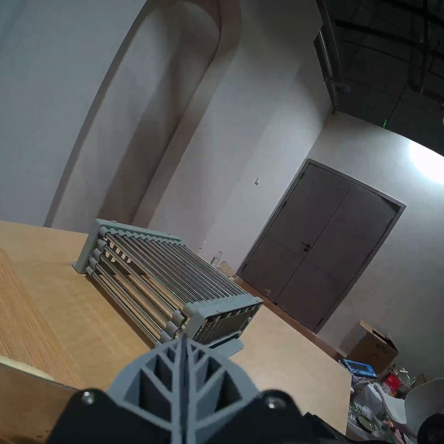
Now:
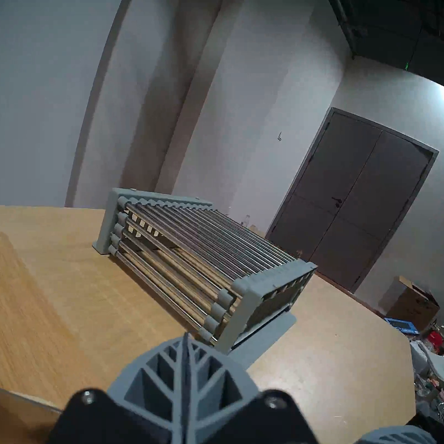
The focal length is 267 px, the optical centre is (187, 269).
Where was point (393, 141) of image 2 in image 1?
[362, 194]
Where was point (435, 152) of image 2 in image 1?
[402, 206]
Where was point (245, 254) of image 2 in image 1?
[201, 284]
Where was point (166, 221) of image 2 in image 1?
[138, 251]
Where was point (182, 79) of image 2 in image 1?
[171, 120]
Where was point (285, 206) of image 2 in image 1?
[257, 246]
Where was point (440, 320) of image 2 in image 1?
[398, 365]
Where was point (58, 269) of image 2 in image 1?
[43, 282]
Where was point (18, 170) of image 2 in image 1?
[4, 184]
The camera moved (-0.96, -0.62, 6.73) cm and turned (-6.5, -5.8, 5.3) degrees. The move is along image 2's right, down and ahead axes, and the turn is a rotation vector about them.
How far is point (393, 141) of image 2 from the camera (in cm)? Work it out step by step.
Same point in image 1: (362, 194)
Lens distortion: too large to triangulate
Depth by eye ≈ 308.4 cm
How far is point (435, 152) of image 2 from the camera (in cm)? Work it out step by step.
Same point in image 1: (402, 206)
Lens distortion: too large to triangulate
Depth by eye ≈ 277.3 cm
